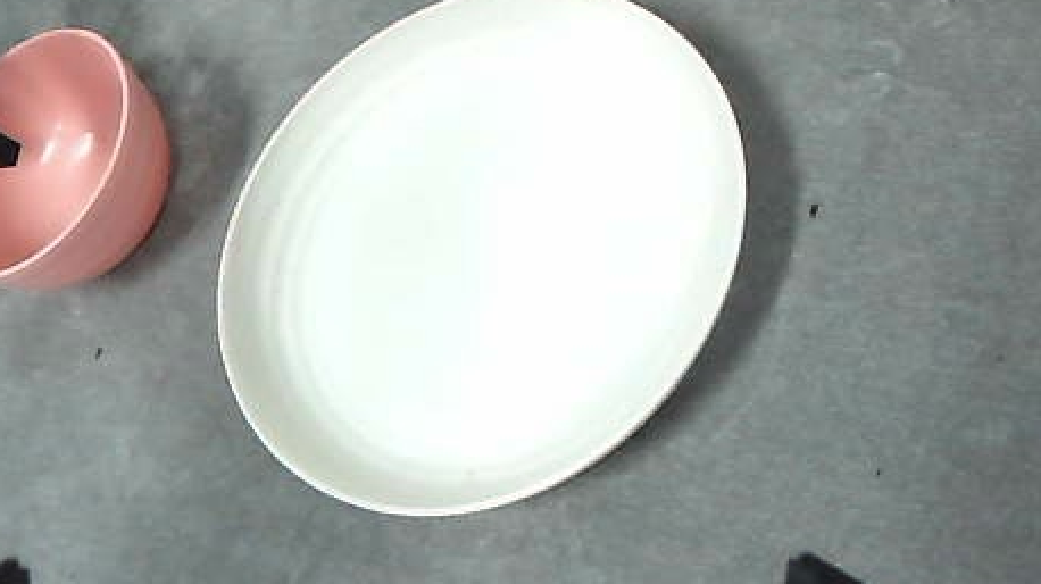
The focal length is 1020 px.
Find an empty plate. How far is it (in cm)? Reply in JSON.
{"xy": [480, 246], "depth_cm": 37.3}
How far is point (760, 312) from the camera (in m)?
0.33
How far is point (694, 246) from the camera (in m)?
0.33
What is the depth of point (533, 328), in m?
0.35
